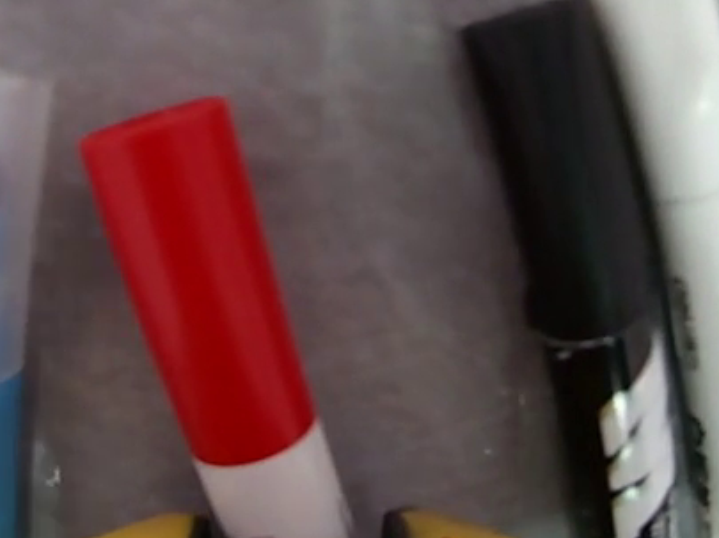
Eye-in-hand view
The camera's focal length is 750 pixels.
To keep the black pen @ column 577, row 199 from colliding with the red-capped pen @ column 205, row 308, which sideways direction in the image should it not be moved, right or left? Left
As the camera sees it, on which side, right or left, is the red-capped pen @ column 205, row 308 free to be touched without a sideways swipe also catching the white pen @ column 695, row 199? Left
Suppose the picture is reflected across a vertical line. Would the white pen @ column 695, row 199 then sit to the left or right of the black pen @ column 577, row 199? Left
